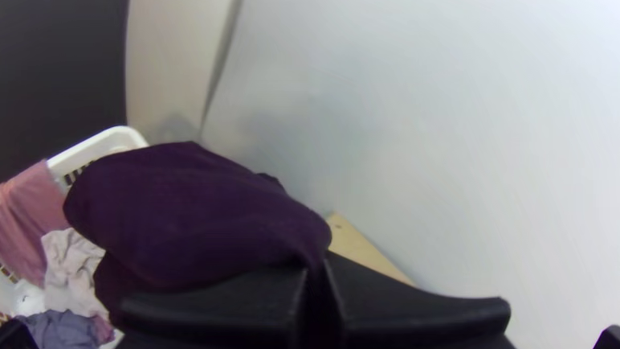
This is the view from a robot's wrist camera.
Is the spot at (481, 161) more in the foreground than the spot at (317, 62)?
Yes
Can you tell how far the spot at (243, 1) is from the camera?
Approximately 46.2 cm
How far back from the lens is the spot at (291, 25)?
Approximately 43.6 cm
How far is the spot at (317, 62) to the spot at (547, 255)?
Approximately 53.5 cm
Find how much deeper the spot at (242, 47) is than the spot at (547, 255) in this image.
Approximately 17.4 cm
Quick one: depth of the spot at (448, 129)?
Approximately 37.4 cm
